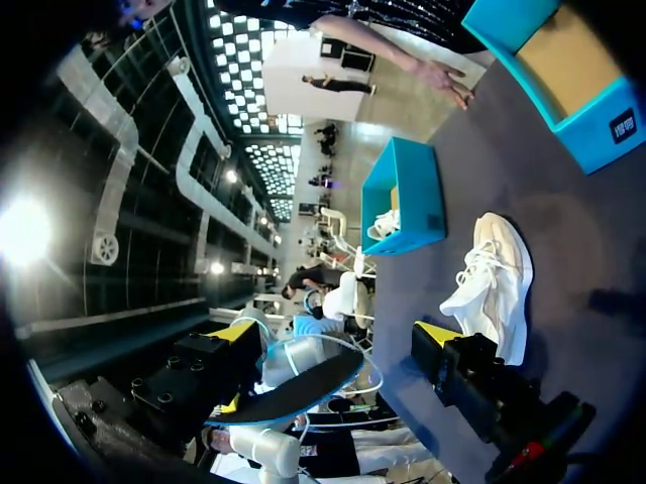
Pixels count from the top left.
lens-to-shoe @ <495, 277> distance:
25 centimetres.
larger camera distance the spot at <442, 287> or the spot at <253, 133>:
The spot at <253, 133>.
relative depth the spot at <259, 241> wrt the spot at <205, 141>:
237 centimetres.
